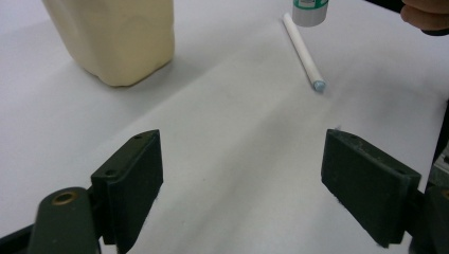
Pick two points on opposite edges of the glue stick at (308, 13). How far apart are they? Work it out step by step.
Real size ≈ 2.3 cm
Opposite edges: (292, 13), (325, 13)
Size in pixels = 325 - 292 = 33 px
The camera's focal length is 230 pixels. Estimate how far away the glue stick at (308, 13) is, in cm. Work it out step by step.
Depth = focal length × real size / size in pixels = 230 × 2.3 / 33 = 16.0 cm
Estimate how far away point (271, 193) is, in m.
0.18
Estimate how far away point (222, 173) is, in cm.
18.2
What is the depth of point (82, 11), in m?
0.15
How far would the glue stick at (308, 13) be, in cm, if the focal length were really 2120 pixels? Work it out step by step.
Depth = focal length × real size / size in pixels = 2120 × 2.3 / 33 = 147.8 cm
